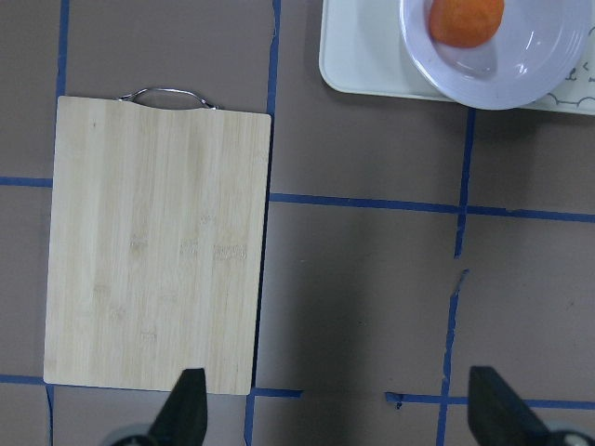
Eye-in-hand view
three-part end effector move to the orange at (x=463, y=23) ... 15.6 centimetres to the right; 23.4 centimetres up; 32.0 centimetres forward
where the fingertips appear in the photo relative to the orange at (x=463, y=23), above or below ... below
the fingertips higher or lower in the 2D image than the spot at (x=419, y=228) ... lower
